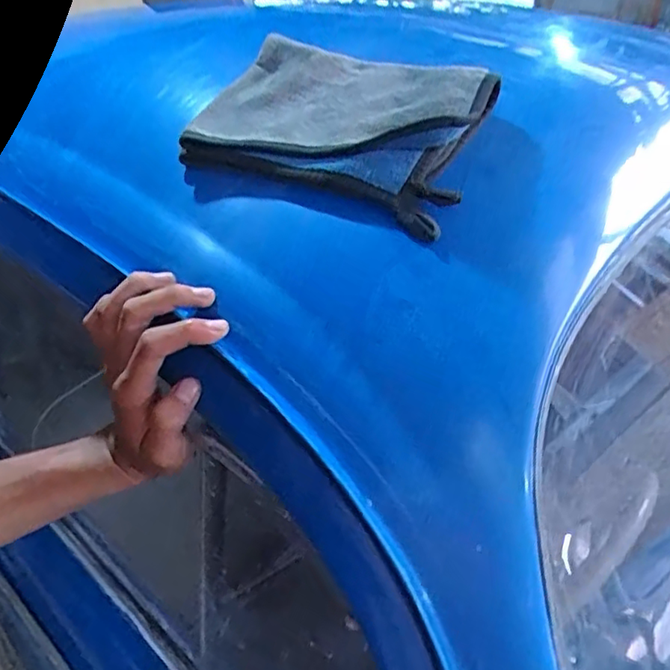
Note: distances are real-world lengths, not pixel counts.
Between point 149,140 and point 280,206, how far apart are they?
0.251 meters

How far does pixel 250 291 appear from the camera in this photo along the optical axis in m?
0.351

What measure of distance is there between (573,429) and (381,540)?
0.450ft

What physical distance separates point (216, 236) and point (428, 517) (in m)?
0.219

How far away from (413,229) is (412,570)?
0.190 metres

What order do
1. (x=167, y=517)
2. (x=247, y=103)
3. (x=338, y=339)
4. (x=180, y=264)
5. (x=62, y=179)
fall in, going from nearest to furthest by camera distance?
1. (x=338, y=339)
2. (x=180, y=264)
3. (x=247, y=103)
4. (x=62, y=179)
5. (x=167, y=517)

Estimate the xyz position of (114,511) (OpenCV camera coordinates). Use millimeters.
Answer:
(-231, 185, 597)

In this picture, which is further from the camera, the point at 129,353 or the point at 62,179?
the point at 62,179

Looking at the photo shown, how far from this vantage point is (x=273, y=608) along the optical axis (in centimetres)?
38.6

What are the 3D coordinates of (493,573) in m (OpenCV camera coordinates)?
(0.078, 0.117, 0.280)

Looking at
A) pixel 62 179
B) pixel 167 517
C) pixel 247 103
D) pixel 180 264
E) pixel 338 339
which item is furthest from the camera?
pixel 167 517

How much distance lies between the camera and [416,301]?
32.1 centimetres

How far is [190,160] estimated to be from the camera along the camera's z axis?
407mm

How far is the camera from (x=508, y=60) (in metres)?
0.753

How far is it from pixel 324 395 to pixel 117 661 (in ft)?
1.398

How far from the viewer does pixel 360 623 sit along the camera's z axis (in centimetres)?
31.1

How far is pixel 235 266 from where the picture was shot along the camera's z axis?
0.360 m

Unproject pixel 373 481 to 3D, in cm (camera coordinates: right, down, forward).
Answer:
(2.0, 7.6, 29.6)

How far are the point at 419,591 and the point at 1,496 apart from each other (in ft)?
0.939

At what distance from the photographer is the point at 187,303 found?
345 mm

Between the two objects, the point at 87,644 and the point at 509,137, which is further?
the point at 87,644

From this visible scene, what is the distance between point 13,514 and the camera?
1.256ft

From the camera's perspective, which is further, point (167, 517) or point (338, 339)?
point (167, 517)
